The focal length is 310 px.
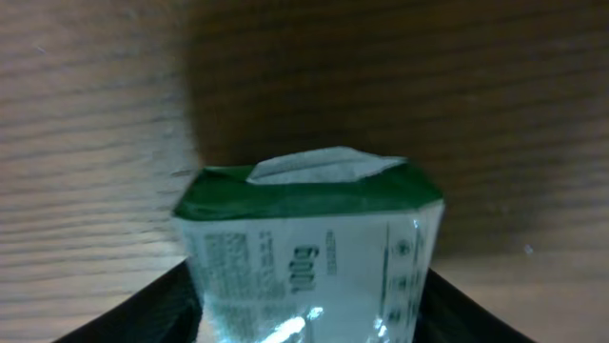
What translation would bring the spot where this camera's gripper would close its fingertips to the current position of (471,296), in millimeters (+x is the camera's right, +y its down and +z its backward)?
(56, 7, -6)

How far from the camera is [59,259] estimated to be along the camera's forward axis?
0.10m

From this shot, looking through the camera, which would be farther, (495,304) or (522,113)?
(495,304)

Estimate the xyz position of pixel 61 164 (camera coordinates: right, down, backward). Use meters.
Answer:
(-0.068, -0.002, -0.086)

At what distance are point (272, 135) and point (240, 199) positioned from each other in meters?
0.02

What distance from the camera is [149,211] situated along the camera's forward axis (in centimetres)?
9.1

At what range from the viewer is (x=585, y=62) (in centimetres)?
7.1

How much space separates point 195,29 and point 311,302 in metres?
0.07

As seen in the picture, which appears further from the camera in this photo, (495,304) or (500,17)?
(495,304)

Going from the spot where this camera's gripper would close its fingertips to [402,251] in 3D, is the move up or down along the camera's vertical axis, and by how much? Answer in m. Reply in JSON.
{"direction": "up", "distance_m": 0.018}

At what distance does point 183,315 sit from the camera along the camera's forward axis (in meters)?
0.08

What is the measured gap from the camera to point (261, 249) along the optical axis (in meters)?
0.06

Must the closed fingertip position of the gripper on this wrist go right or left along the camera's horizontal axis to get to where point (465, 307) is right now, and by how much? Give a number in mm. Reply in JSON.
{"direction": "right", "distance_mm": 35}

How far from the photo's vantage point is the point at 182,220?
0.201ft

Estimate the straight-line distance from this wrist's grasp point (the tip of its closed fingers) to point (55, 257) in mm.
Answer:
80

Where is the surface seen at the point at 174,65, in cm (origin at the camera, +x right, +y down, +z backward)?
(-3.1, -2.5, -7.4)

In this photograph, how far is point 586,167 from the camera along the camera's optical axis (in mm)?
82

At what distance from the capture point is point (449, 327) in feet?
0.22

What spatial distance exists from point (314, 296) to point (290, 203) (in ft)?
0.07

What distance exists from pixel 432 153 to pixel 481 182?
0.055 feet

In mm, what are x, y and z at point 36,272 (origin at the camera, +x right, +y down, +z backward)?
(-89, 34, -102)

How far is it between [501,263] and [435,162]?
4.3cm

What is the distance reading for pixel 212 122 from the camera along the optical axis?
80mm

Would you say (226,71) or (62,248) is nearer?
(226,71)

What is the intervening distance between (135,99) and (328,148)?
0.05 m
